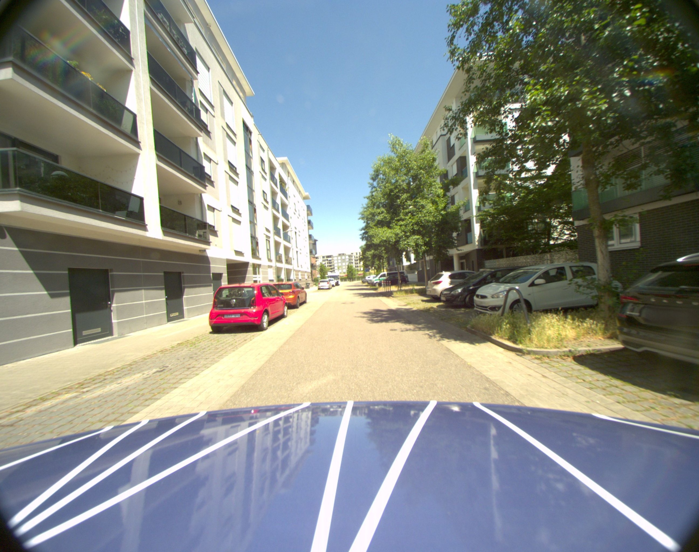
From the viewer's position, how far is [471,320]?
818 centimetres

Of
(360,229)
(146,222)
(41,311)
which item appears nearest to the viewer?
(41,311)

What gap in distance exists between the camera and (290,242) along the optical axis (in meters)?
31.7

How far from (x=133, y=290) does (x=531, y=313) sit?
41.3 feet

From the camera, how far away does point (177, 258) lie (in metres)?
10.7

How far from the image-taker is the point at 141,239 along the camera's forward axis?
8253 mm

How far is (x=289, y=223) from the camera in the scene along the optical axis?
32000mm

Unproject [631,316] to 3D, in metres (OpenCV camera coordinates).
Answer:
(3.57, 0.48, 3.12)

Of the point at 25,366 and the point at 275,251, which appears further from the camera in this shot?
the point at 275,251

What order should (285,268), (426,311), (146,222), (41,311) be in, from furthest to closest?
(285,268) → (426,311) → (146,222) → (41,311)

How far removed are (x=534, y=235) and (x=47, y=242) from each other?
22.2m

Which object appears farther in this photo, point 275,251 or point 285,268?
point 285,268

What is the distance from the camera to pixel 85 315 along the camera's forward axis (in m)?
7.01

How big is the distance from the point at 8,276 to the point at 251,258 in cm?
1355

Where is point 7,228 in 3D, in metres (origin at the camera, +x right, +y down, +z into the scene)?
(-7.58, -1.10, 5.42)

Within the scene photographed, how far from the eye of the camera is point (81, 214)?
20.9 feet

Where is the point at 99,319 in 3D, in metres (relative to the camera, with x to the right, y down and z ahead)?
(-7.56, 1.23, 7.39)

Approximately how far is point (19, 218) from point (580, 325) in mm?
12420

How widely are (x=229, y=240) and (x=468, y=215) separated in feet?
62.4

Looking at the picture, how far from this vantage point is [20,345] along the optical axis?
17.9ft

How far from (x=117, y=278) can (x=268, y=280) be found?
14.5 metres

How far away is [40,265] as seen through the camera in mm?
5945

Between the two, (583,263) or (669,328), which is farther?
(583,263)
